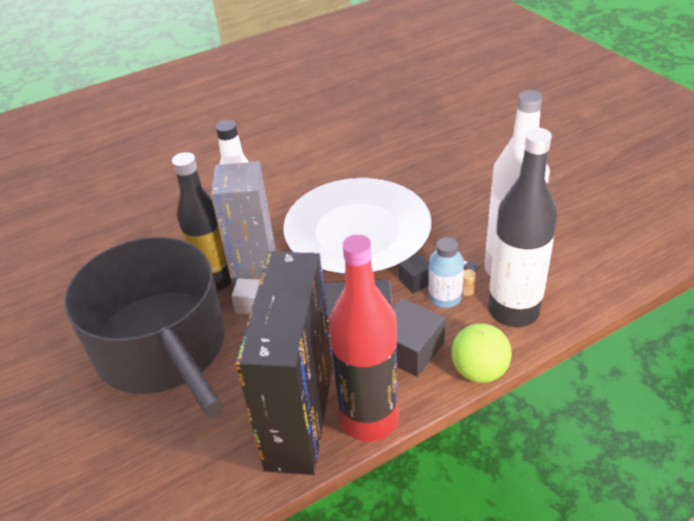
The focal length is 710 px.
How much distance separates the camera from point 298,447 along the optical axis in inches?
32.89

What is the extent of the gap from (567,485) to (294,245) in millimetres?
1020

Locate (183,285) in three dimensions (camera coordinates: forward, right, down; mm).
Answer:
(1106, -253, 39)

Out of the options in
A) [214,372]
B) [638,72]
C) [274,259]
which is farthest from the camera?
[638,72]

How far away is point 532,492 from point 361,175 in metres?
0.926

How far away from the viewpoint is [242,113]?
1516mm

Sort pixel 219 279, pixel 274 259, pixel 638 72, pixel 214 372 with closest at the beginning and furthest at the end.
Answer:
pixel 274 259 → pixel 214 372 → pixel 219 279 → pixel 638 72

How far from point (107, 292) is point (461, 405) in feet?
1.777

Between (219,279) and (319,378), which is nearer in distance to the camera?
(319,378)

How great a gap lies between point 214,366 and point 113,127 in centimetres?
72.0

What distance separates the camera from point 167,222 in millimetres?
1258

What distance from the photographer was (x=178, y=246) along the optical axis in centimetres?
105.0

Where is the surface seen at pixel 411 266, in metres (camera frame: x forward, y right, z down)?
(1.084, 0.098, 0.009)

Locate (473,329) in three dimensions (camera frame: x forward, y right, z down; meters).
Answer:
(0.941, 0.167, 0.091)

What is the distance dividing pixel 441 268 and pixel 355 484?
939mm

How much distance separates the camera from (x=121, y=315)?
1091mm

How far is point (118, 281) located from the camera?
1.074 metres

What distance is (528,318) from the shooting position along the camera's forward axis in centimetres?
102.0

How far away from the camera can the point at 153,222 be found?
1260 millimetres

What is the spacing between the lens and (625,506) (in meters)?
1.689

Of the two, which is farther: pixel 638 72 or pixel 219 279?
pixel 638 72

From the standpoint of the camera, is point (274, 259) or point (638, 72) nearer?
point (274, 259)

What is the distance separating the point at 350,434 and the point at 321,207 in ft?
1.524
